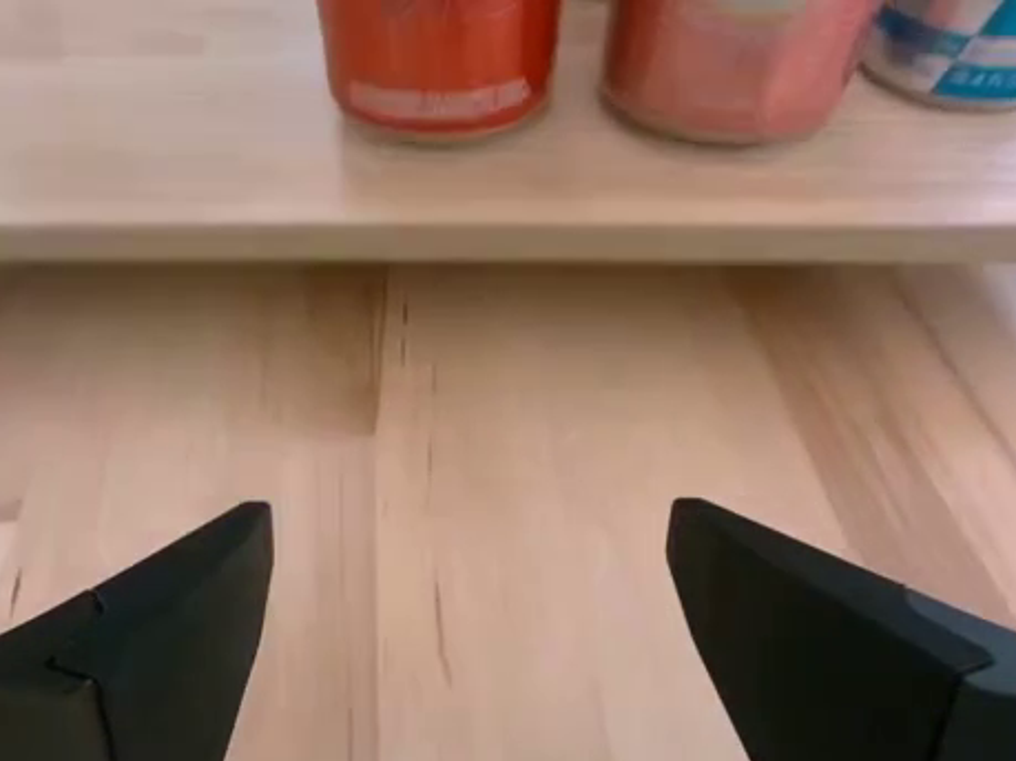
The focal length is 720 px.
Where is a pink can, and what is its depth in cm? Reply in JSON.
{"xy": [729, 69], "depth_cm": 17.0}
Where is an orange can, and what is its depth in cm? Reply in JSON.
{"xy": [439, 63], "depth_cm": 17.1}
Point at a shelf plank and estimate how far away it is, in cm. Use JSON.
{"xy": [78, 129], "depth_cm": 21.8}
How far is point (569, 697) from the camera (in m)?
0.145
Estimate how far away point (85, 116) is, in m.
0.223
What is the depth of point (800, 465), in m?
0.178
